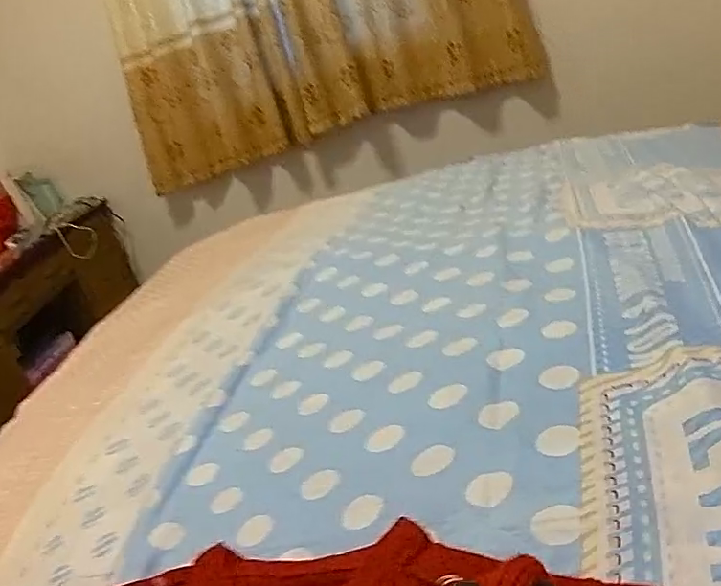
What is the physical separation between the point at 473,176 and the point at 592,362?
0.75 meters

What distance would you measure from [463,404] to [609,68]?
5.766 feet

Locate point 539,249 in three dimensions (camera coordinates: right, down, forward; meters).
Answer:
(0.205, -0.055, 0.668)

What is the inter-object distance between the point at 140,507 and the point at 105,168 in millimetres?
2272

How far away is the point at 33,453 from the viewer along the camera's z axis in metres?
0.71

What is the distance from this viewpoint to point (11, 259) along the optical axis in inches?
77.09

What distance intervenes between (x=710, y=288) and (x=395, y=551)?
1.206 feet

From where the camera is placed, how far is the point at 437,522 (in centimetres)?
33.7

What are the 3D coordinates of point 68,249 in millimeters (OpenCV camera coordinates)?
(-1185, -242, 2190)

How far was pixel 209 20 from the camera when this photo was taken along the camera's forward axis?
6.564ft

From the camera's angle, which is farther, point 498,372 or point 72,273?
point 72,273

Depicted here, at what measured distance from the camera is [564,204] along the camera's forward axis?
79.4 centimetres

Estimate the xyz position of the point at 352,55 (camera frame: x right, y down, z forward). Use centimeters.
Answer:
(-6.4, -83.2, 194.5)

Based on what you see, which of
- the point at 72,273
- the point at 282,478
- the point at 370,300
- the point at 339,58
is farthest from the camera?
the point at 72,273

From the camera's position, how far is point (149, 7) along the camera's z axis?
6.643ft

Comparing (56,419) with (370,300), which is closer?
(370,300)

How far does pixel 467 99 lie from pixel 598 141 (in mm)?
926

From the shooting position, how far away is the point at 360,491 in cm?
39.5

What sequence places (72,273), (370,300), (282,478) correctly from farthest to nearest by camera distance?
(72,273)
(370,300)
(282,478)

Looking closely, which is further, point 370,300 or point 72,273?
point 72,273

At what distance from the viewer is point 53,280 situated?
82.67 inches

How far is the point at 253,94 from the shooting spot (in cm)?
207.4

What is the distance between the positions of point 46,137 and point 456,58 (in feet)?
5.99
